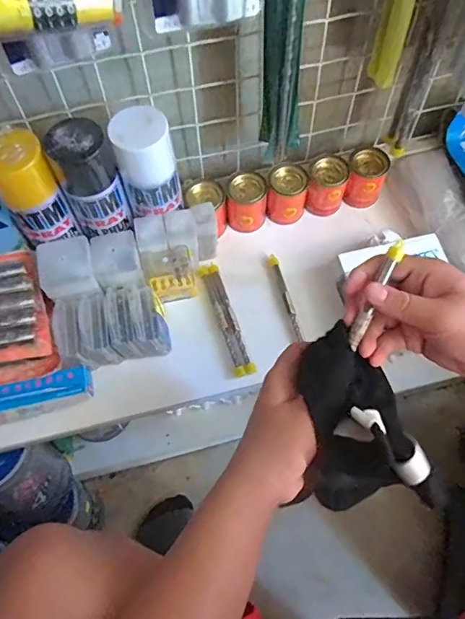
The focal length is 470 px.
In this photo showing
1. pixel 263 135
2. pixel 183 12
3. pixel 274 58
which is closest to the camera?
pixel 183 12

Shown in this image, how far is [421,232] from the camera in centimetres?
62.5

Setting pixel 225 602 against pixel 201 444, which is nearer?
pixel 225 602

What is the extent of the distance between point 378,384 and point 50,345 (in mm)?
361

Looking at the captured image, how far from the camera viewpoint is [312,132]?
63.7 centimetres

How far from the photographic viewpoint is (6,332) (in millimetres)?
527

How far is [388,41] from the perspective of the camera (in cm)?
49.2

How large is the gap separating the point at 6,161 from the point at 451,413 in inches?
31.54

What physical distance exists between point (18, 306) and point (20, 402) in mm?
111

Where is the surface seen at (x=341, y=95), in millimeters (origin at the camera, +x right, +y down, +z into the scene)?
(139, -273, 603)

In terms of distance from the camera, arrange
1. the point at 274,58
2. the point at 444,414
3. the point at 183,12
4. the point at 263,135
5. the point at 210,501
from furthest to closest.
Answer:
the point at 444,414 > the point at 263,135 > the point at 274,58 > the point at 210,501 > the point at 183,12

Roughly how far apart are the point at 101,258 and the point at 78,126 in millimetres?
145

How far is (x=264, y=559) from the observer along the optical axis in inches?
30.62

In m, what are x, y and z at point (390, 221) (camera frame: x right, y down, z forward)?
(0.218, -0.122, 0.654)

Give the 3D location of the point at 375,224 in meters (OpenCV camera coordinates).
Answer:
(0.200, -0.119, 0.659)

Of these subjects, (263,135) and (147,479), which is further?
(147,479)

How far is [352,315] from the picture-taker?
40.0 centimetres

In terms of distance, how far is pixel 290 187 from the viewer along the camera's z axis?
63.4 cm

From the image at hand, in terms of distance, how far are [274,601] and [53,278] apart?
603mm

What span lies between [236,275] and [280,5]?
0.309 metres

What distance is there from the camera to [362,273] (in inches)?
15.79

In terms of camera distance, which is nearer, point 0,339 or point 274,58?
point 274,58

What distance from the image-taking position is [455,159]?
25.23 inches
